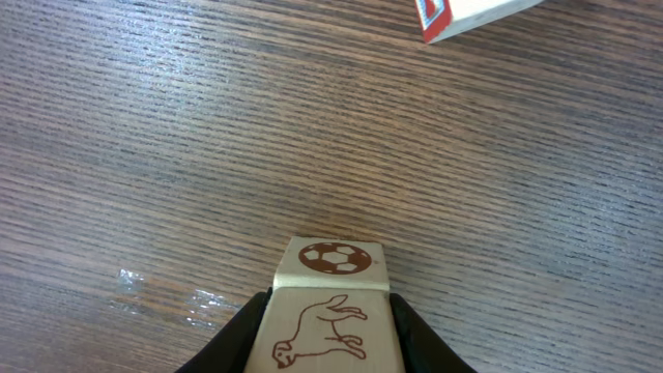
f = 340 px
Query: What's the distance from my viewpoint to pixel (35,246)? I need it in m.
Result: It's roughly 0.128 m from the lens.
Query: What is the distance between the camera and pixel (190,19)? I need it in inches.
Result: The camera is 4.1 in from pixel (190,19).
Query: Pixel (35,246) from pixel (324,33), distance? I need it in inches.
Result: It's about 5.3 in.
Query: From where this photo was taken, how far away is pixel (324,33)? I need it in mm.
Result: Looks like 102 mm.
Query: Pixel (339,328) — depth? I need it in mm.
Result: I'd say 74 mm.
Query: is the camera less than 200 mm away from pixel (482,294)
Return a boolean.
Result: true
